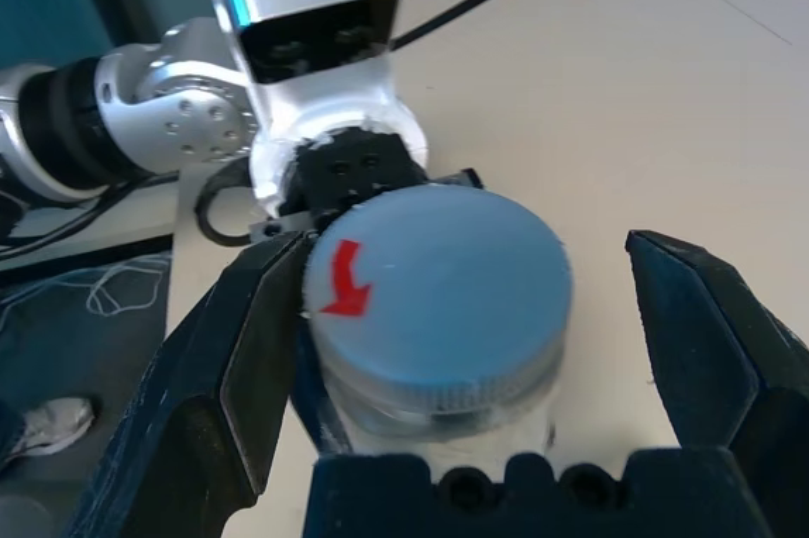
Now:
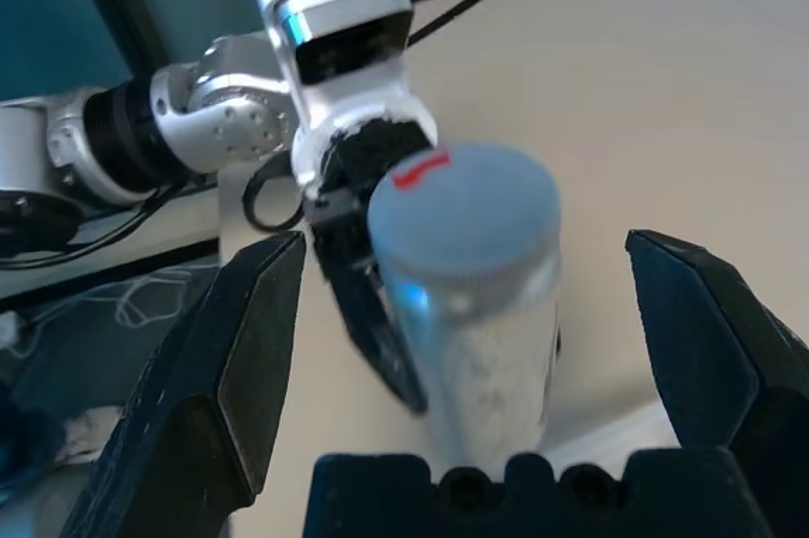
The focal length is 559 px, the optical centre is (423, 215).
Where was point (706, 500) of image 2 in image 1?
on the gripper
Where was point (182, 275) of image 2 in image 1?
[159, 264]
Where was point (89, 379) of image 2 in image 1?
[54, 368]
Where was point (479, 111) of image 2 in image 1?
[475, 122]
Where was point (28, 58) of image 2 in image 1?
[8, 29]
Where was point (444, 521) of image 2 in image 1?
on the gripper
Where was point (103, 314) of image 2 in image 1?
[74, 300]
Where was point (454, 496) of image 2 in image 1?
on the gripper
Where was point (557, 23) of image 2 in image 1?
[563, 30]
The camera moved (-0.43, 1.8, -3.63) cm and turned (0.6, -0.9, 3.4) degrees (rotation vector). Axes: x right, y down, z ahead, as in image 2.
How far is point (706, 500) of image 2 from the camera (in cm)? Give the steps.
Match in image 1: it moves with the camera, so can't triangulate
Estimated depth ≈ 5.7 cm
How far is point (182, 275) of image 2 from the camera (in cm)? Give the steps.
Match in image 1: (159, 264)
Lens distortion: small
Without the rotation = (159, 264) rotated by (-0.6, 0.9, -3.4) degrees = (173, 285)
Disparity in y = 285 − 275 = 10 px
Pixels from centre = 285 − 215 = 70 px
Depth = (focal length × move down − pixels from centre × move ahead) / disparity = (559 × 1.8 − 70 × (-3.63)) / 10 = (1006.2 − (-254.1)) / 10 = 1260.3 / 10 = 126.0 cm
